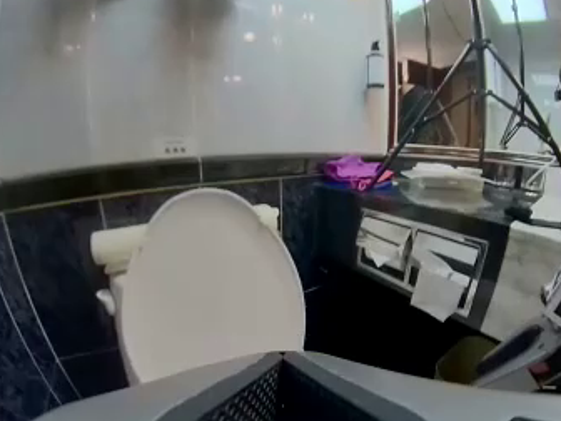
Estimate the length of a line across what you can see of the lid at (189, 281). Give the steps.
Real span ≈ 31.4 cm
Edge pixels: (125, 295), (291, 260)
Span in the image = sqrt((291 - 125)^2 + (295 - 260)^2) = 170 px
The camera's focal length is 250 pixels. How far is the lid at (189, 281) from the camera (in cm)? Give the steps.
Distance from the camera = focal length * real span / span in the image = 250 * 31.4 / 170 = 46.2 cm
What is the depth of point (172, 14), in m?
0.46
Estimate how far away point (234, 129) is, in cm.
61.1
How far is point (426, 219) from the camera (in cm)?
48.3
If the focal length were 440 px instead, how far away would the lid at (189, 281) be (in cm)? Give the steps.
Distance from the camera = focal length * real span / span in the image = 440 * 31.4 / 170 = 81.3 cm
